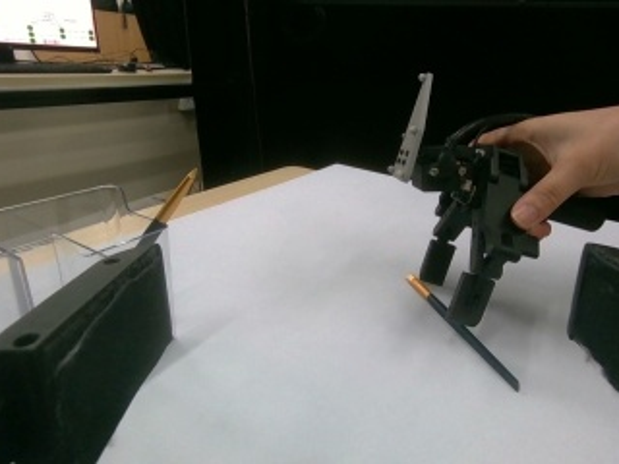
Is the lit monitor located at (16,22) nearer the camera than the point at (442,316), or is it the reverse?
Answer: The point at (442,316) is the nearer one.
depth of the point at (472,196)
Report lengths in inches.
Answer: About 11.8 in.
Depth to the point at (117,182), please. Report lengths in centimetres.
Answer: It's about 173.1 cm away.
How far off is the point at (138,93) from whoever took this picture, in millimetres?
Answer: Approximately 1235 mm.
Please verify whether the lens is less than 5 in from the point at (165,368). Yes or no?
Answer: no
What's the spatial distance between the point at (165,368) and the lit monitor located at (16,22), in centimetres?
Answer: They're about 176.0 cm apart.
